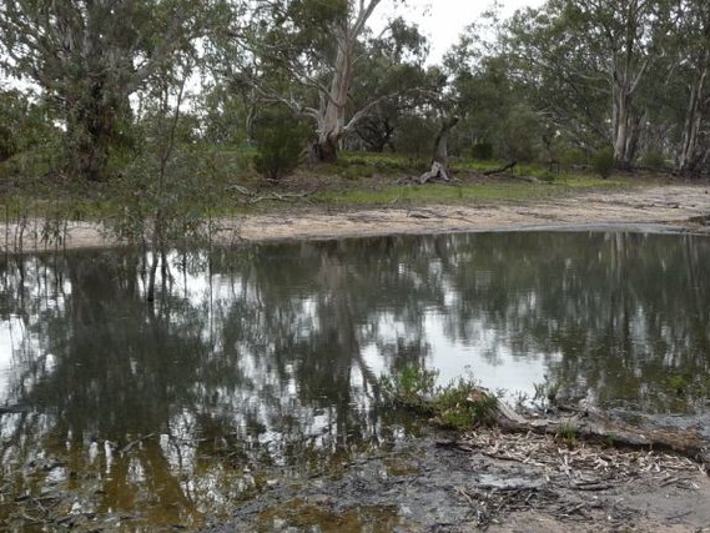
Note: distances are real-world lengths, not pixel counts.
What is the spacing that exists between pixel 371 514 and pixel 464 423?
182 cm

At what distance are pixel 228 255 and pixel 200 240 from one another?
3544 mm

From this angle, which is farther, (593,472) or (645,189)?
(645,189)

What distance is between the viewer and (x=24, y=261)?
61.0 ft

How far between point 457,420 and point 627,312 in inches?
277

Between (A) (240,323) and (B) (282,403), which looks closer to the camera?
(B) (282,403)

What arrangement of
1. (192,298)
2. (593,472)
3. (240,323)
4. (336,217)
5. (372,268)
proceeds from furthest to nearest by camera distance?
(336,217) > (372,268) > (192,298) > (240,323) > (593,472)

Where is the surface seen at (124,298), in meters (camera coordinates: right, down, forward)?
(-3.96, 0.56, 14.49)

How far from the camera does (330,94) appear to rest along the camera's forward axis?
39085 mm

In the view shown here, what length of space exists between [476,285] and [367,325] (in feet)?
13.8

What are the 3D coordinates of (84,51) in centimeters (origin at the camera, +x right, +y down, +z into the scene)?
(-865, -687, 2687)

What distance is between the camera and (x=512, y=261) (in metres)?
19.5

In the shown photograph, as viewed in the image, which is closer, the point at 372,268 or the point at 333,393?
the point at 333,393

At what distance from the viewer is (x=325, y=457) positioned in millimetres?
6635

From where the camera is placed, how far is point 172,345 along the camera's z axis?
1108 cm

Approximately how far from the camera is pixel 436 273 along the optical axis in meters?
17.4

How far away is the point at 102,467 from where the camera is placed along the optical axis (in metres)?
6.48

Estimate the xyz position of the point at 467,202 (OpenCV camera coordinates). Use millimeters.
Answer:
(4394, -2489, 32396)

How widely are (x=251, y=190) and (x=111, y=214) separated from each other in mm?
13156

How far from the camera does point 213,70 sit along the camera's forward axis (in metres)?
14.4

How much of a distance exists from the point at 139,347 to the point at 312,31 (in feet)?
95.3

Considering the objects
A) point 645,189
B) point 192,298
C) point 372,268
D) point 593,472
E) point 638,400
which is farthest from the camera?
point 645,189

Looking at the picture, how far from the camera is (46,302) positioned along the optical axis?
14.1 m
